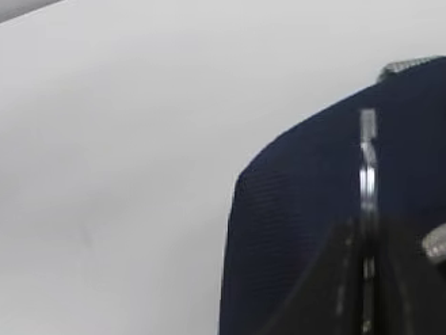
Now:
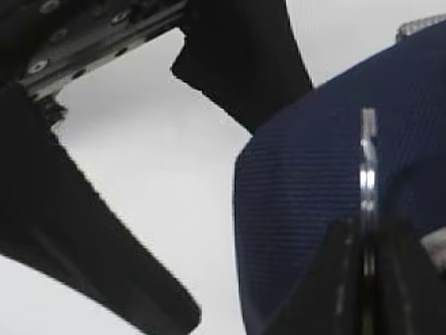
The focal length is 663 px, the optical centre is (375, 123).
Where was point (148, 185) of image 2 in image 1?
[58, 298]
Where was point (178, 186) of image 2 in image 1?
[89, 296]
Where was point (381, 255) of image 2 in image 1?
on the gripper
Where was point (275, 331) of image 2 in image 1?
on the gripper
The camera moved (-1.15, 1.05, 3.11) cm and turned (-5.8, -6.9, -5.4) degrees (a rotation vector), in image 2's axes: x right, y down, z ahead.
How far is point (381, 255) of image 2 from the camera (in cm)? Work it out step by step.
Same point in image 1: it moves with the camera, so can't triangulate
Depth ~ 10.1 cm
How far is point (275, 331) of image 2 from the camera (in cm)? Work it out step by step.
Same point in image 1: it moves with the camera, so can't triangulate
Depth ~ 8.1 cm
